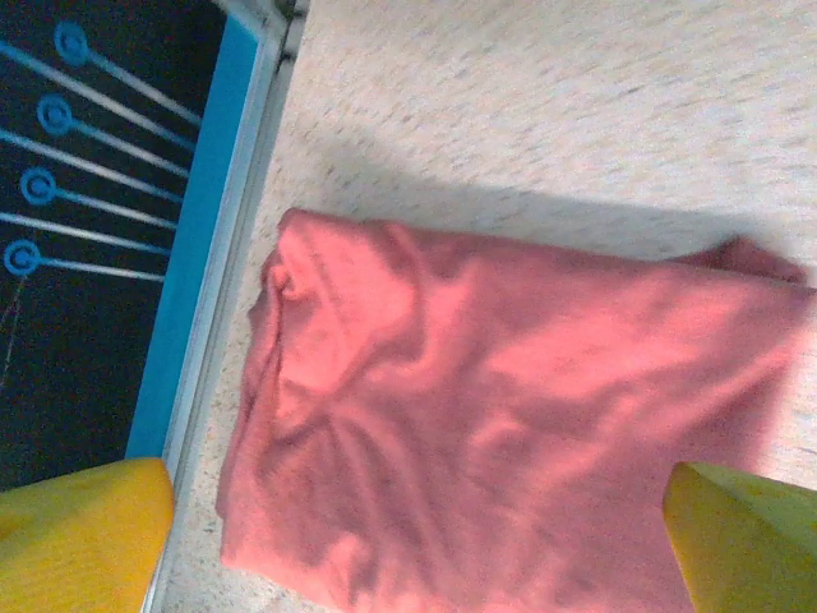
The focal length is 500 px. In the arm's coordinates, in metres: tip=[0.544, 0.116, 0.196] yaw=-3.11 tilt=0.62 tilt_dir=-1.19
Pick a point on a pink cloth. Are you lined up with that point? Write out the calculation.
Pink cloth: pixel (472, 409)
Spot straight below the gripper: (491, 413)
Offset right in the picture ≈ -0.008 m
Offset up in the picture ≈ 0.001 m
Picture right, in the arm's axes = (cos(yaw), sin(yaw)) = (cos(-3.11), sin(-3.11)) = (-1.000, -0.032)
Picture up, in the arm's axes = (-sin(yaw), cos(yaw)) = (0.032, -1.000)
Move = offset right × picture right + offset up × picture up = -0.008 × (-1.000, -0.032) + 0.001 × (0.032, -1.000) = (0.008, -0.001) m
Target = tip + move = (0.544, 0.116) + (0.008, -0.001) = (0.552, 0.115) m
Distance to move = √(0.008² + (-0.001)²) = 0.008 m
Lined up (within 0.02 m)? 0.008 < 0.02, so yes
